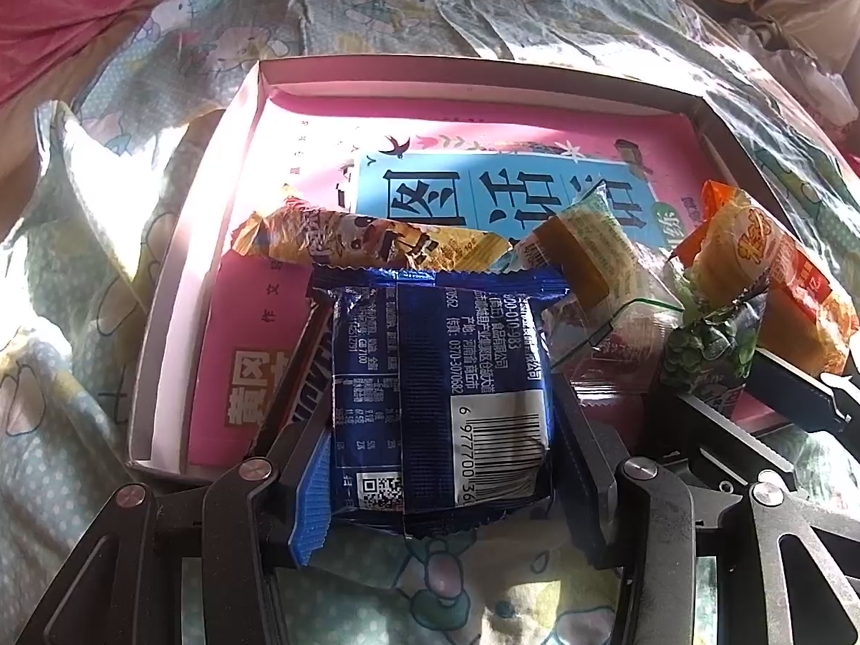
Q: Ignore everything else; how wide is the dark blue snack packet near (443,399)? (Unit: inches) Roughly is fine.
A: about 2 inches
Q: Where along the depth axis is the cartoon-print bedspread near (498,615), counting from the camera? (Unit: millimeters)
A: about 114 millimeters
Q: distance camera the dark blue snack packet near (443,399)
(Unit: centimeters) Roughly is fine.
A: about 10 centimeters
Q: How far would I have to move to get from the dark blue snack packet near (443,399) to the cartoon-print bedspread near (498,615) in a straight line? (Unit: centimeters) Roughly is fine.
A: about 9 centimeters
